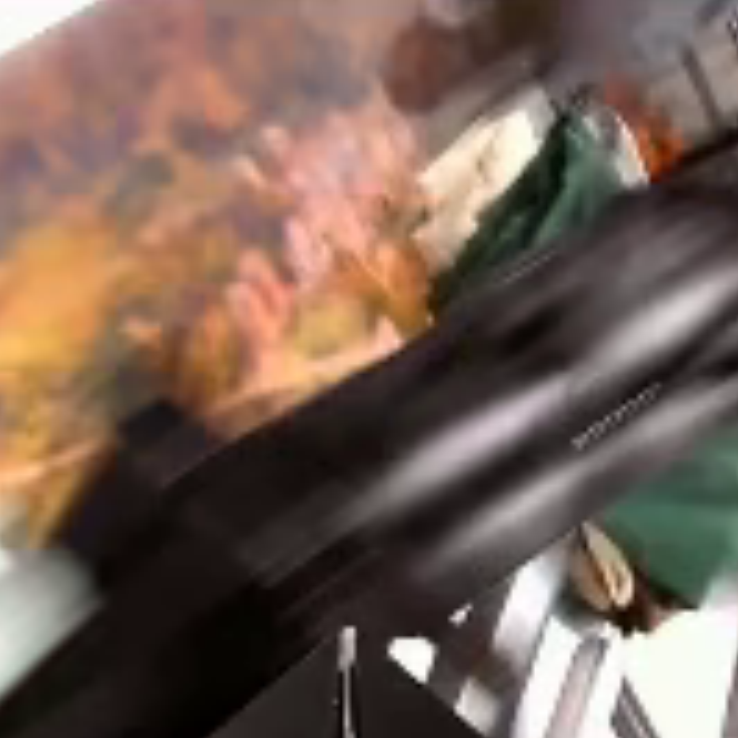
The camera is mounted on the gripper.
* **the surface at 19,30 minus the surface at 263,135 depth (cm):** -14.0
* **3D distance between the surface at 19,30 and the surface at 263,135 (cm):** 17.2
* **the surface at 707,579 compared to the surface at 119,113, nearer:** surface at 119,113
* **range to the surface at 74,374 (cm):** 57.4
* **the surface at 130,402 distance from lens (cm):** 59.7
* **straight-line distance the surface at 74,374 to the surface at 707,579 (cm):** 54.6
